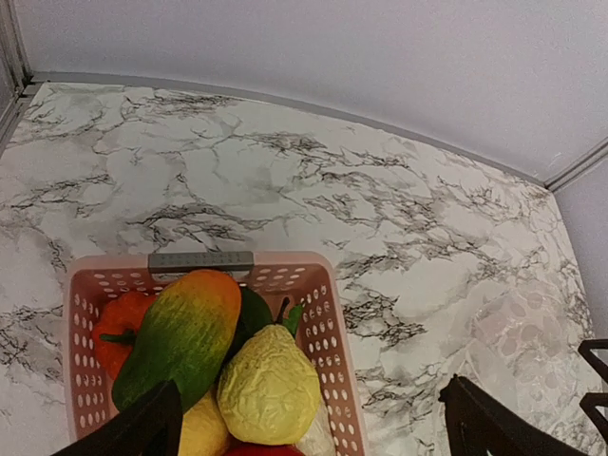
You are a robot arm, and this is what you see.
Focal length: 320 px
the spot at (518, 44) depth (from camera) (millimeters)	365
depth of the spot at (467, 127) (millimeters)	545
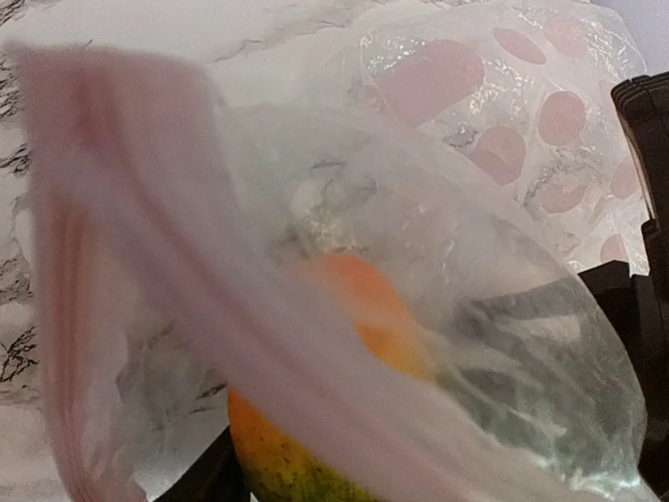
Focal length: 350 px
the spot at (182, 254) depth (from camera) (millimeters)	106
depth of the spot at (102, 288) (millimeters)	102
